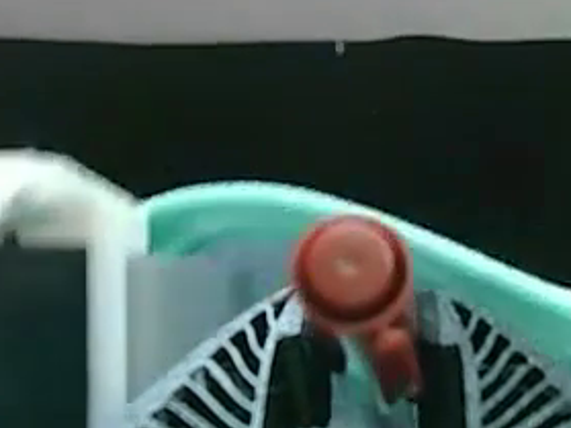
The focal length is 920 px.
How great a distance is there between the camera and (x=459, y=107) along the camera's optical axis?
1.504ft

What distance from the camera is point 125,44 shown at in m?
0.634

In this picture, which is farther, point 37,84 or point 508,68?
point 37,84

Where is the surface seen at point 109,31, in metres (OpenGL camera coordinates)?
(-0.114, 0.120, -0.627)

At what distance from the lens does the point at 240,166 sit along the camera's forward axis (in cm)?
51.2

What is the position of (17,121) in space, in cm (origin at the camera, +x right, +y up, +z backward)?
(-17.5, 6.2, -64.8)

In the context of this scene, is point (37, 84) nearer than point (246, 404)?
No

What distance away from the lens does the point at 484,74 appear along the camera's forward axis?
46.5 cm

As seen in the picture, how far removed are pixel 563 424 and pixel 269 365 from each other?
37 millimetres

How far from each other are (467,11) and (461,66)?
0.029 metres

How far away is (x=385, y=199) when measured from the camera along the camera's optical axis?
44.4 cm

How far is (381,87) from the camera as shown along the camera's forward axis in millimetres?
496

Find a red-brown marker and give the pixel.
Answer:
(353, 273)

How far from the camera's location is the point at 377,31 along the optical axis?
513mm

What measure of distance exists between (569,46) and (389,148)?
10.5cm

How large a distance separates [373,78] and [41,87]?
26.4cm

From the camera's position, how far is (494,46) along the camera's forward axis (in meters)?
0.474
